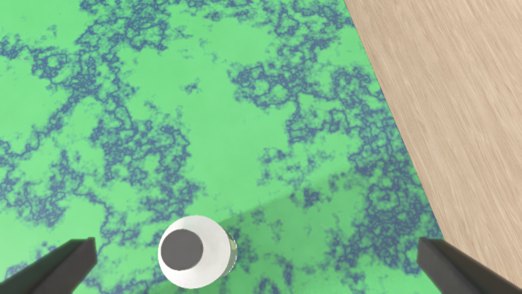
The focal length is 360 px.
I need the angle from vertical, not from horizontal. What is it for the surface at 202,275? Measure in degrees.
27
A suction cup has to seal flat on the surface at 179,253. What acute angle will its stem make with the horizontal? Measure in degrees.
90
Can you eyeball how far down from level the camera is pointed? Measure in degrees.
73
